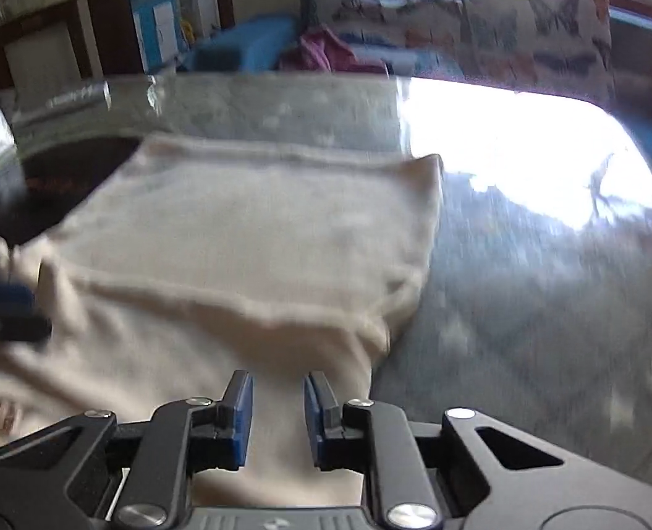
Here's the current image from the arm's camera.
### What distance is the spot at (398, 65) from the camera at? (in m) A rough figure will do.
1.5

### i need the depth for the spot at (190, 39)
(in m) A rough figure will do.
3.6

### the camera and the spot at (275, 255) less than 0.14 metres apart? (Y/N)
N.

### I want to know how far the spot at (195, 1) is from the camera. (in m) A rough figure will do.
3.6

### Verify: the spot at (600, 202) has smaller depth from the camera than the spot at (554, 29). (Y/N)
Y.

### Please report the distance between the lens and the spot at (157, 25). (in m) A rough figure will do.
2.9

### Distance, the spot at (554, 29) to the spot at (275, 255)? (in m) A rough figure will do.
1.7

